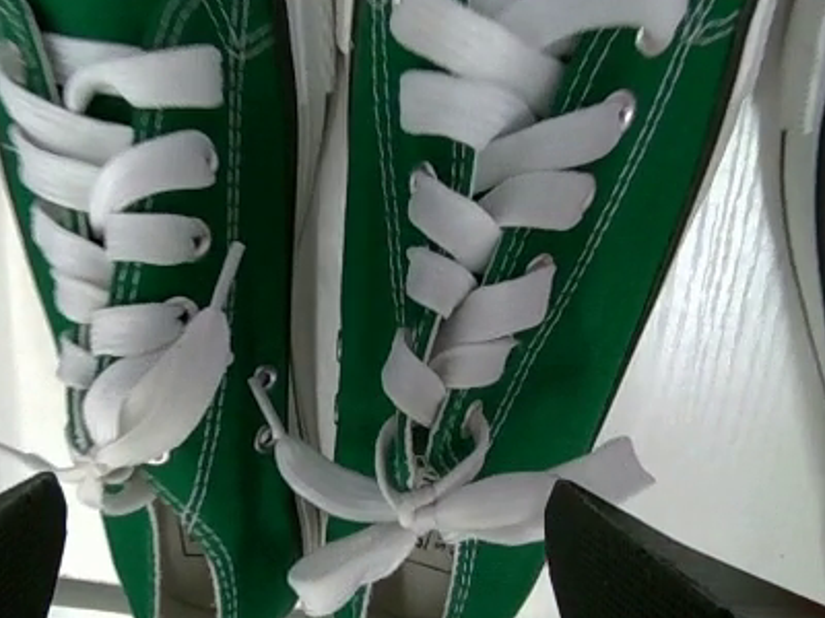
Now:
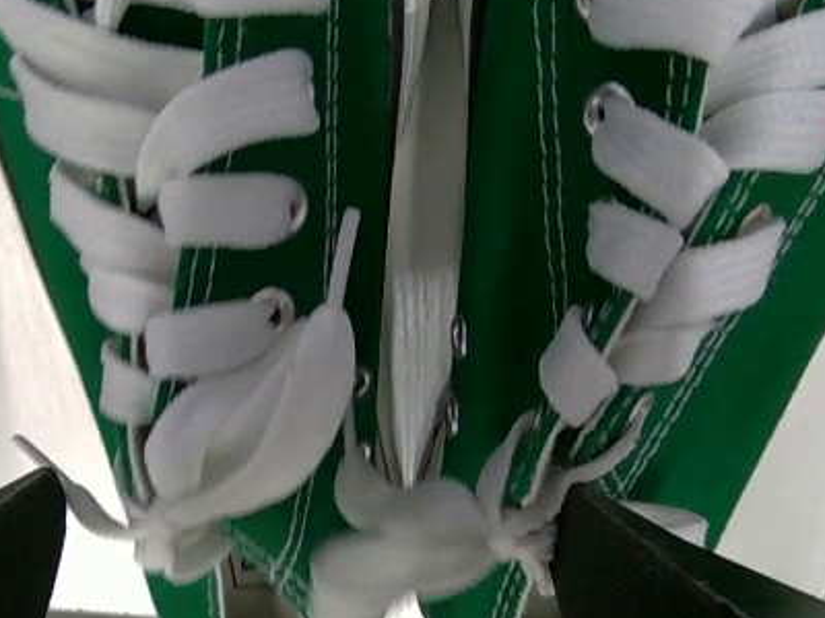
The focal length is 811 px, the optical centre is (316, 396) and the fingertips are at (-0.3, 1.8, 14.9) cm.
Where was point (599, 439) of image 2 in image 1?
[444, 437]
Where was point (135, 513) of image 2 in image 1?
[76, 457]
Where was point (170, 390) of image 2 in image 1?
[103, 364]
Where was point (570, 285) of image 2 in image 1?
[406, 311]
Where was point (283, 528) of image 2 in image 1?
[190, 478]
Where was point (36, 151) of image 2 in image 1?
[24, 192]
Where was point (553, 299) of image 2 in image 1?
[397, 323]
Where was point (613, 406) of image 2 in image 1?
[448, 408]
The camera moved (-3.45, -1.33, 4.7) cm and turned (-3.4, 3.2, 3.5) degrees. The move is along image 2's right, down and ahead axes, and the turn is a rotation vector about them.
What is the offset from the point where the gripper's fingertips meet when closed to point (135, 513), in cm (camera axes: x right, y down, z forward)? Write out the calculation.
Match in image 1: (76, 457)
Lens distortion: small
With the camera's turn undone = (76, 457) rotated by (3.4, -3.2, -3.5) degrees = (30, 426)
Disparity in x = 30 − 135 = -105 px
Pixels from centre = 30 − 316 = -286 px
Depth = (focal length × move right − pixels from centre × move ahead) / disparity = (811 × (-3.45) − (-286) × 4.7) / (-105) = (-2797.95 − (-1344.2)) / (-105) = -1453.75 / (-105) = 13.8 cm
Right of the camera = (x − centre x) × depth / focal length = (135 − 316) × 13.8 / 811 = -3.1 cm
Down from the camera = (y − centre y) × depth / focal length = (513 − 396) × 13.8 / 811 = 2.0 cm
From the fingertips = (right, down, depth) − fingertips = (-3.1, 2.0, 13.8) − (-0.3, 1.8, 14.9) = (-2.8, 0.2, -1.1) cm
Between the fingers? maybe
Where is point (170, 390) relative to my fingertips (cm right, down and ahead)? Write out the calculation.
Match in image 1: (103, 364)
Lens distortion: small
With the camera's turn undone = (103, 364) rotated by (3.4, -3.2, -3.5) degrees = (50, 329)
Disparity in x = 50 − 170 = -120 px
Pixels from centre = 50 − 316 = -266 px
Depth = (focal length × move right − pixels from centre × move ahead) / disparity = (811 × (-3.45) − (-266) × 4.7) / (-120) = (-2797.95 − (-1250.2)) / (-120) = -1547.75 / (-120) = 12.9 cm
Right of the camera = (x − centre x) × depth / focal length = (170 − 316) × 12.9 / 811 = -2.3 cm
Down from the camera = (y − centre y) × depth / focal length = (390 − 396) × 12.9 / 811 = -0.1 cm
From the fingertips = (right, down, depth) − fingertips = (-2.3, -0.1, 12.9) − (-0.3, 1.8, 14.9) = (-2.0, -1.9, -2.0) cm
Between the fingers? no
